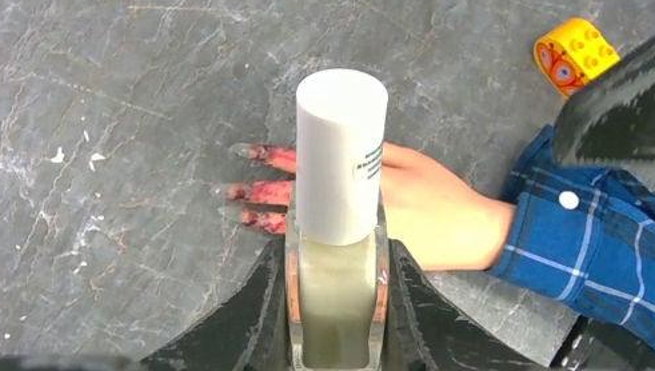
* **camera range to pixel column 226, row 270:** 39 cm
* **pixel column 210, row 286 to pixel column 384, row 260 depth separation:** 27 cm
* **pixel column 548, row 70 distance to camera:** 44 cm
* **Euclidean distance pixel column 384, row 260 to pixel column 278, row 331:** 3 cm
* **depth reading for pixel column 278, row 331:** 10 cm
